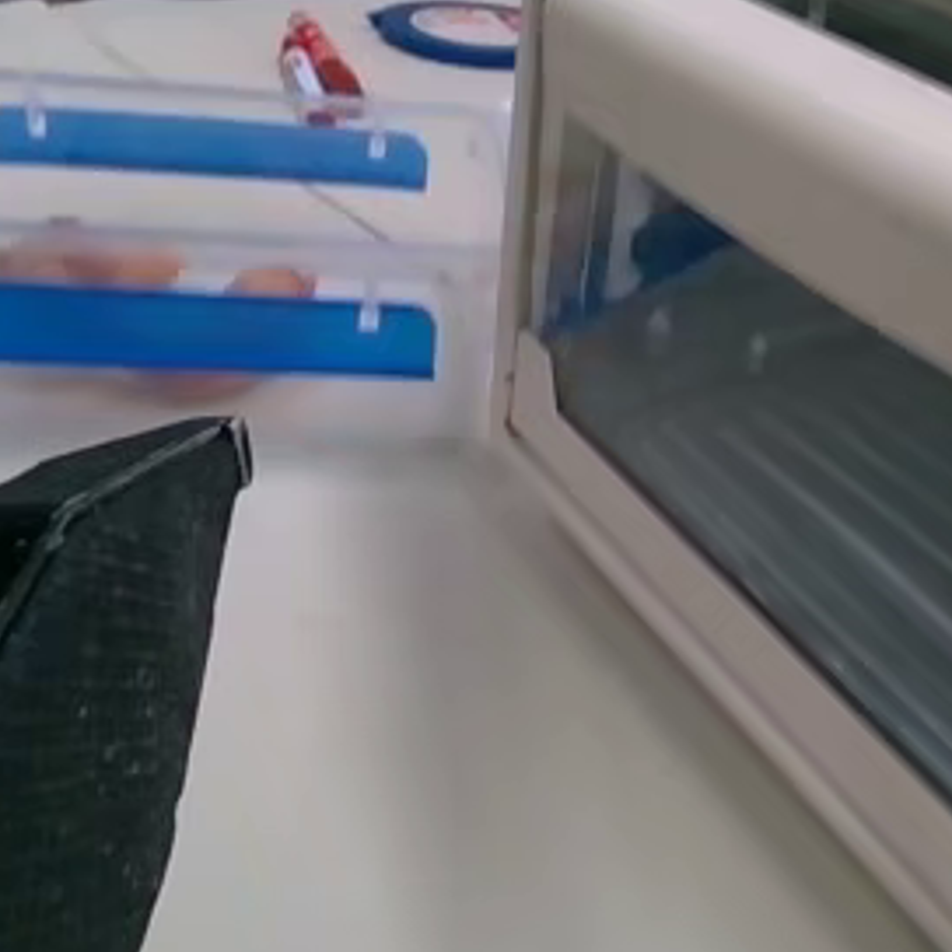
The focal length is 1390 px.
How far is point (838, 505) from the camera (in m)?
0.340
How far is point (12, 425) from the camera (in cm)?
38.9
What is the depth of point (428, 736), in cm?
29.8
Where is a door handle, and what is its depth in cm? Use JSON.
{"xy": [859, 173], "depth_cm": 18.5}
